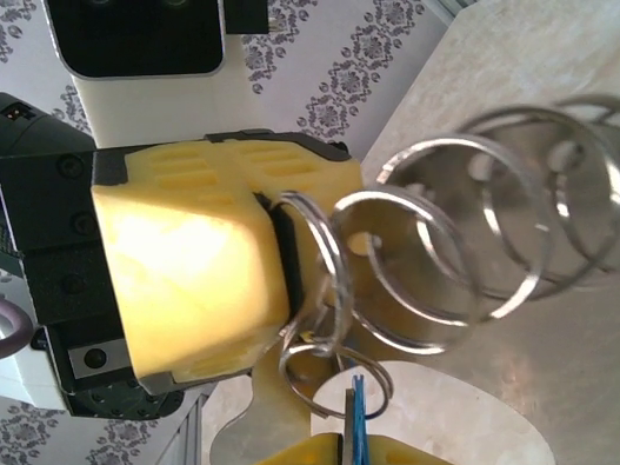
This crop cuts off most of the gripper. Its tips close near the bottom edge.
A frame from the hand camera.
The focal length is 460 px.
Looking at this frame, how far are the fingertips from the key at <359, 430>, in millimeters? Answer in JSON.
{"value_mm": 10}

